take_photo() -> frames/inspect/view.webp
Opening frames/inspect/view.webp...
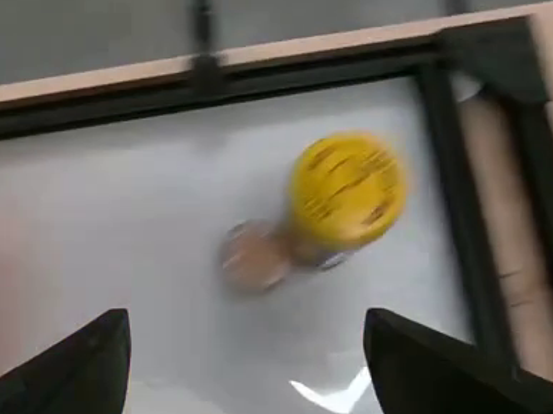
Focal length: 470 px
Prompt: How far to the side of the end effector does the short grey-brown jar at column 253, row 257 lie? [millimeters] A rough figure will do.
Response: Right: 14 millimetres.

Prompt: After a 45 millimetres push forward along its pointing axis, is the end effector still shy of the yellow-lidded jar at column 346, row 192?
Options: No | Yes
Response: Yes

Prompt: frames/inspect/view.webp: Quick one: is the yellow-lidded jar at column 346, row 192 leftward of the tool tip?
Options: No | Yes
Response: No

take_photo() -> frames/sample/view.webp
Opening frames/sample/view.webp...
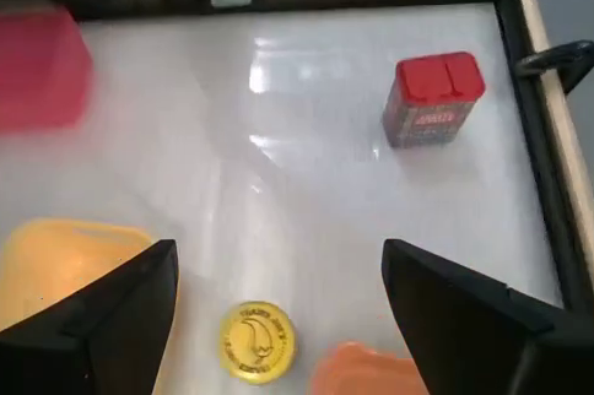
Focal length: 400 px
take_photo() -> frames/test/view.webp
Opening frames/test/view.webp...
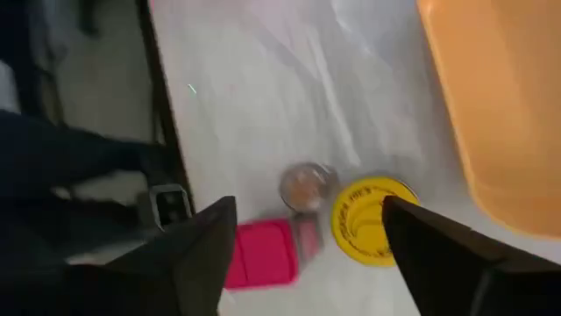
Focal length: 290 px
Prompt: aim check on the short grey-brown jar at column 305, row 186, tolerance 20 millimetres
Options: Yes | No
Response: No

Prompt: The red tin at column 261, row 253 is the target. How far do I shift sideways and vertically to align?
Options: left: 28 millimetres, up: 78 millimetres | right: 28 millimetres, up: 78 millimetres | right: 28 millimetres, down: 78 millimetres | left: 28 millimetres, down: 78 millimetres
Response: left: 28 millimetres, down: 78 millimetres

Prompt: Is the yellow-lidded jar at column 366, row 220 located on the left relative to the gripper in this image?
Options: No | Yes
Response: No

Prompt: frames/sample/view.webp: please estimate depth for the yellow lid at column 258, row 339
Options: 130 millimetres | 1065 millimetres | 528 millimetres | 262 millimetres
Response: 262 millimetres

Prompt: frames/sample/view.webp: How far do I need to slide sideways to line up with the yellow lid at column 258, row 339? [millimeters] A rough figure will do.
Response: Left: 3 millimetres.

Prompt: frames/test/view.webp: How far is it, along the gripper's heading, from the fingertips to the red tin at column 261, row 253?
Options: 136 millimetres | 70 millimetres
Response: 70 millimetres

